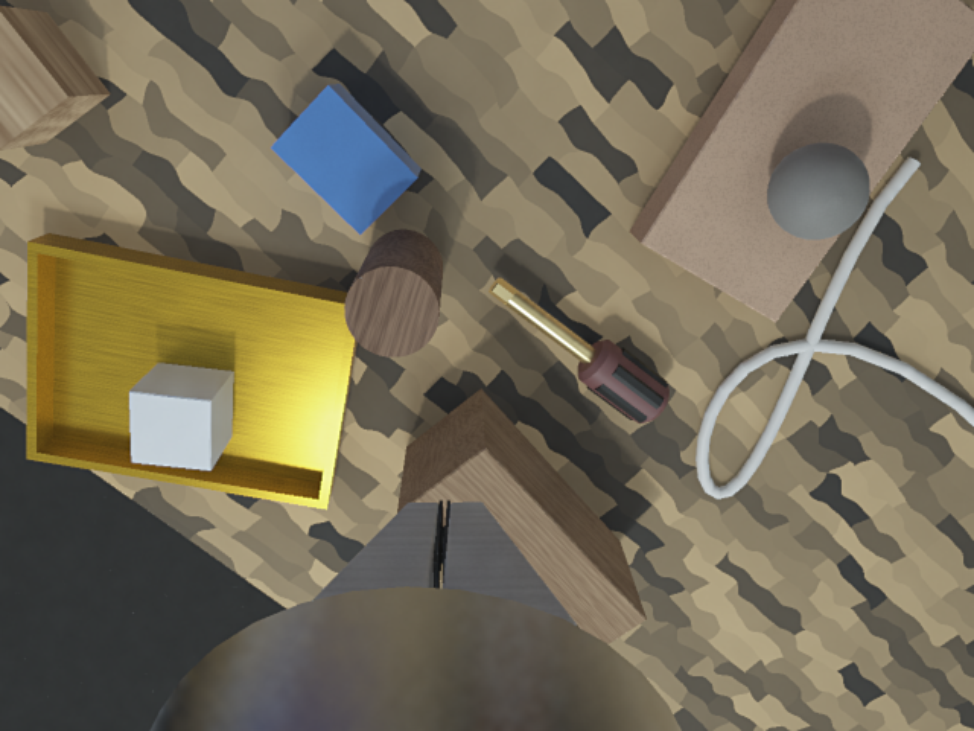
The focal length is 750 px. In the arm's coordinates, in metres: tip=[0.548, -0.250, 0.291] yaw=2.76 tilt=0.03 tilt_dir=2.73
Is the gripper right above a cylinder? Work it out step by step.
Cylinder: pixel (396, 294)
Spot straight below the gripper: (453, 278)
Gap right in the picture ≈ -0.022 m
Gap up in the picture ≈ 0.014 m, after correcting for the viewing angle (in raw pixels, the point is below the landing spot)
Picture right, in the arm's axes = (cos(yaw), sin(yaw)) = (cos(2.76), sin(2.76)) = (-0.928, 0.372)
Picture up, in the arm's axes = (-sin(yaw), cos(yaw)) = (-0.372, -0.928)
Move = gap right × picture right + gap up × picture up = -0.022 × (-0.928, 0.372) + 0.014 × (-0.372, -0.928) = (0.015, -0.021) m
Target = tip + move = (0.548, -0.250) + (0.015, -0.021) = (0.563, -0.271) m
Distance to move = √(0.015² + (-0.021)²) = 0.026 m
Lined up (within 0.02 m)? 0.026 ≥ 0.02, so no
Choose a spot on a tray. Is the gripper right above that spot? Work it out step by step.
Tray: pixel (190, 328)
Spot straight below the gripper: (453, 278)
Gap right in the picture ≈ -0.131 m
Gap up in the picture ≈ -0.021 m
Picture right, in the arm's axes = (cos(yaw), sin(yaw)) = (cos(2.76), sin(2.76)) = (-0.928, 0.372)
Picture up, in the arm's axes = (-sin(yaw), cos(yaw)) = (-0.372, -0.928)
Move = gap right × picture right + gap up × picture up = -0.131 × (-0.928, 0.372) + (-0.021) × (-0.372, -0.928) = (0.129, -0.029) m
Target = tip + move = (0.548, -0.250) + (0.129, -0.029) = (0.677, -0.279) m
Distance to move = √(0.129² + (-0.029)²) = 0.132 m
Lined up (within 0.02 m)? 0.132 ≥ 0.02, so no
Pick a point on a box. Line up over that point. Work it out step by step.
Box: pixel (790, 104)
Spot straight below the gripper: (453, 278)
Gap right in the picture ≈ 0.148 m
Gap up in the picture ≈ 0.081 m
Picture right, in the arm's axes = (cos(yaw), sin(yaw)) = (cos(2.76), sin(2.76)) = (-0.928, 0.372)
Picture up, in the arm's axes = (-sin(yaw), cos(yaw)) = (-0.372, -0.928)
Move = gap right × picture right + gap up × picture up = 0.148 × (-0.928, 0.372) + 0.081 × (-0.372, -0.928) = (-0.167, -0.020) m
Target = tip + move = (0.548, -0.250) + (-0.167, -0.020) = (0.381, -0.270) m
Distance to move = √((-0.167)² + (-0.020)²) = 0.168 m
Lined up already (within 0.02 m)? 0.168 ≥ 0.02, so no
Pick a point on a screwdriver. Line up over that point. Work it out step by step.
Screwdriver: pixel (597, 361)
Spot straight below the gripper: (453, 278)
Gap right in the picture ≈ 0.070 m
Gap up in the picture ≈ -0.037 m
Picture right, in the arm's axes = (cos(yaw), sin(yaw)) = (cos(2.76), sin(2.76)) = (-0.928, 0.372)
Picture up, in the arm's axes = (-sin(yaw), cos(yaw)) = (-0.372, -0.928)
Move = gap right × picture right + gap up × picture up = 0.070 × (-0.928, 0.372) + (-0.037) × (-0.372, -0.928) = (-0.051, 0.060) m
Target = tip + move = (0.548, -0.250) + (-0.051, 0.060) = (0.497, -0.190) m
Distance to move = √((-0.051)² + 0.060²) = 0.079 m
Lined up already (within 0.02 m)? 0.079 ≥ 0.02, so no
